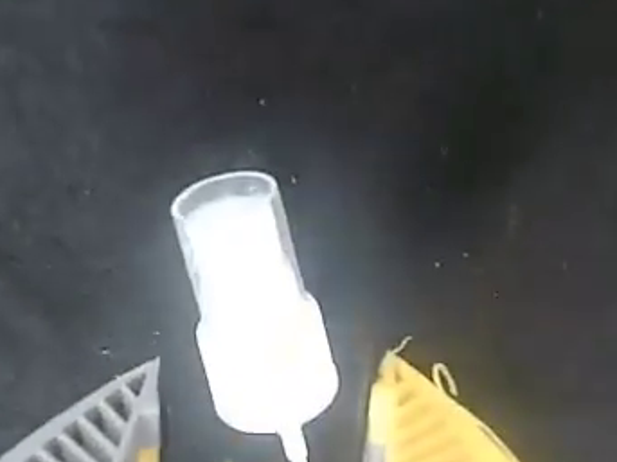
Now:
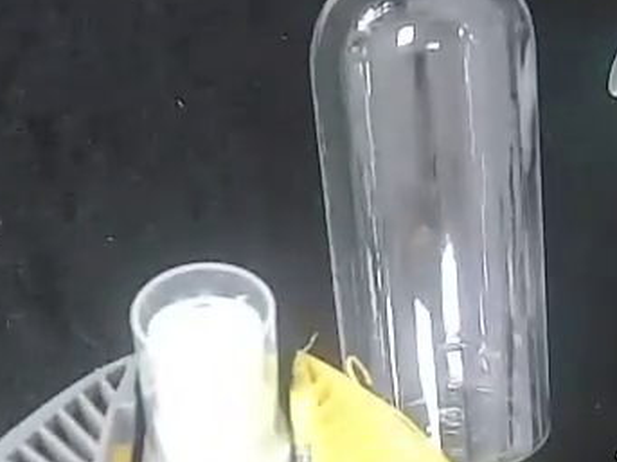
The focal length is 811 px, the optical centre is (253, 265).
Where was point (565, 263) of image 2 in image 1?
out of view
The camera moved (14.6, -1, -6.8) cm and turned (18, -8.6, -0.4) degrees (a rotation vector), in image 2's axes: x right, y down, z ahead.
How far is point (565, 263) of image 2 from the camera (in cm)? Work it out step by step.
Same point in image 1: out of view, so can't triangulate
Estimated depth ≈ 19.3 cm
